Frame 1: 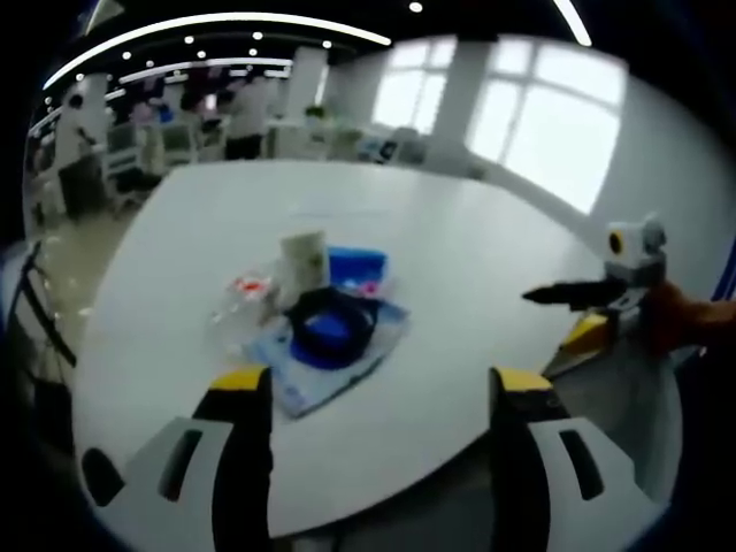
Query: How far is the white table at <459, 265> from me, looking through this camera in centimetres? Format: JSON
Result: {"result_cm": 54.1}
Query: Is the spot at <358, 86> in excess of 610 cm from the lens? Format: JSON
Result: {"result": false}
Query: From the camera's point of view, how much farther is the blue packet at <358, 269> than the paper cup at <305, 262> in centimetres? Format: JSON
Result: {"result_cm": 7.0}
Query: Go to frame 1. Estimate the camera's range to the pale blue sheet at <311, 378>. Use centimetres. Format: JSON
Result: {"result_cm": 24.3}
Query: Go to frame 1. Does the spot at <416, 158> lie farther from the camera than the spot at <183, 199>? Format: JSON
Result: {"result": true}
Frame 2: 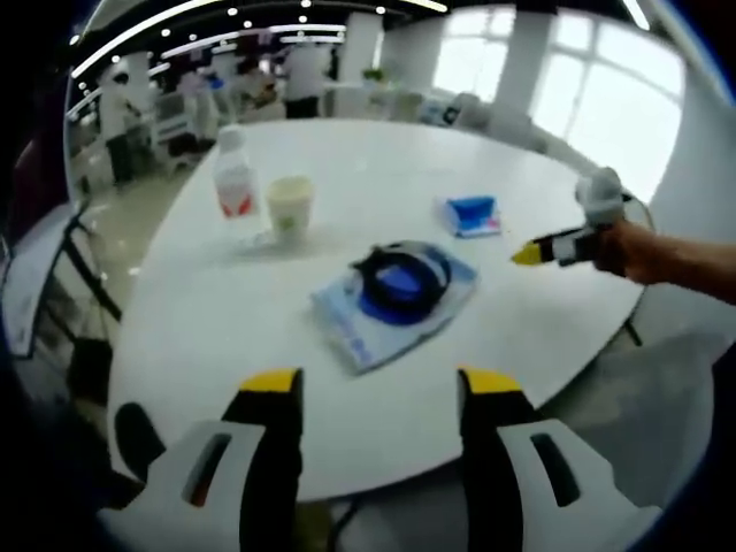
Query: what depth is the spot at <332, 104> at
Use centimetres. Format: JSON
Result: {"result_cm": 244.5}
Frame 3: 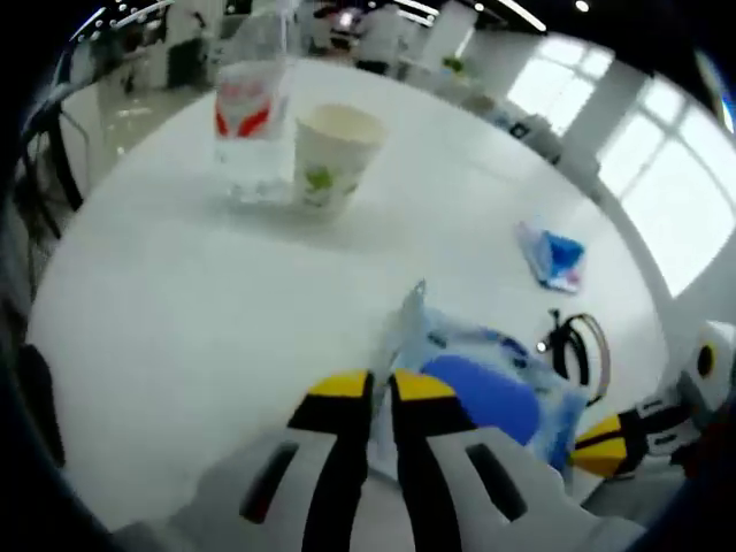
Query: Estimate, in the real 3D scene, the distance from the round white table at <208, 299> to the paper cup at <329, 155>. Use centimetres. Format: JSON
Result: {"result_cm": 11.9}
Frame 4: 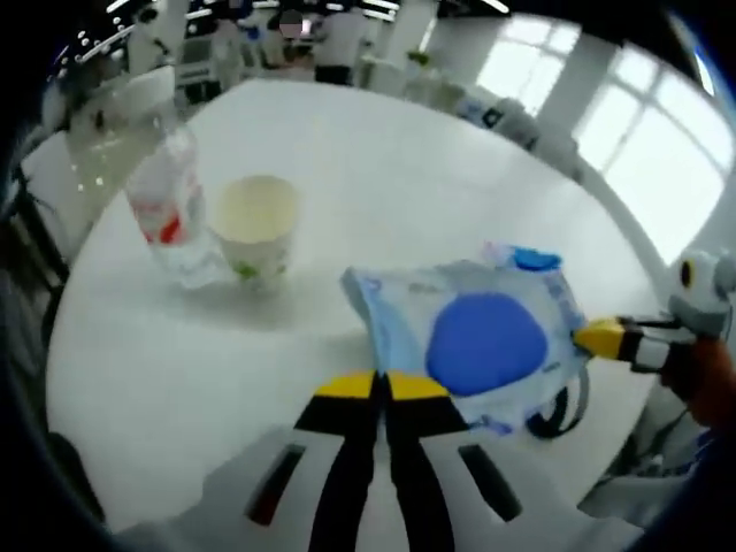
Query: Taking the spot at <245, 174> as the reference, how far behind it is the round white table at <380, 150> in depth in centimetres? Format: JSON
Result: {"result_cm": 13.3}
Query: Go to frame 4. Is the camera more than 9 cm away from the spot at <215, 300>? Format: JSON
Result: {"result": true}
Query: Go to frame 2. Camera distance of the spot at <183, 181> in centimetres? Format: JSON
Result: {"result_cm": 185.0}
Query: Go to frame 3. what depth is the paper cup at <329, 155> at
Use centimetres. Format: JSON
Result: {"result_cm": 14.1}
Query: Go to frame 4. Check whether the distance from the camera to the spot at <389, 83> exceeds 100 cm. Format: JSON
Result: {"result": true}
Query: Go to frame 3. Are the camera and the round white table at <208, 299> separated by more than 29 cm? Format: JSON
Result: {"result": false}
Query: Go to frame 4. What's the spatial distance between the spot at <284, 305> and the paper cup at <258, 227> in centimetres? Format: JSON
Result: {"result_cm": 7.7}
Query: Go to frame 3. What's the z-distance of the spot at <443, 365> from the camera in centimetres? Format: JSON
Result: {"result_cm": 14.0}
